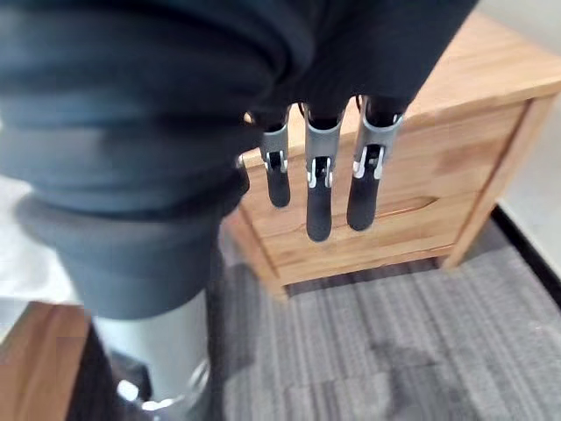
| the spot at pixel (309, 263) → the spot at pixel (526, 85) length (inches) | 17.9 |
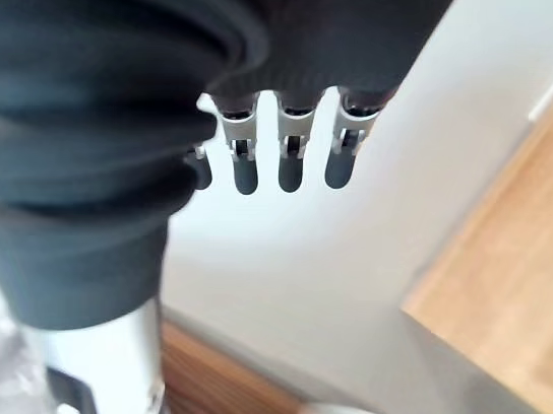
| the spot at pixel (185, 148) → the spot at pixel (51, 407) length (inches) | 8.0 |
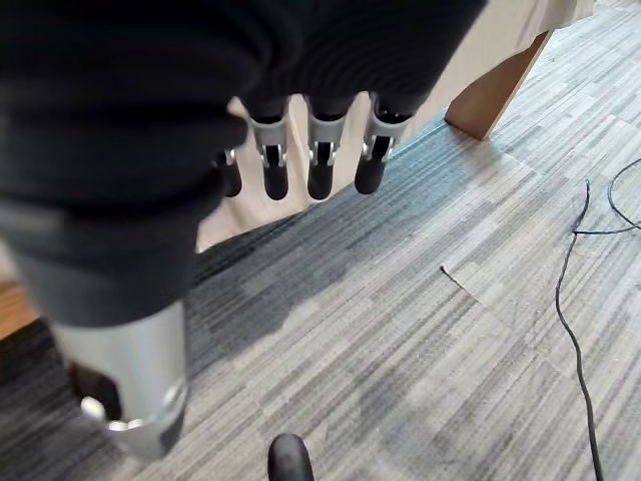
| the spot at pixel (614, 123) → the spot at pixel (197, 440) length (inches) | 59.1 |
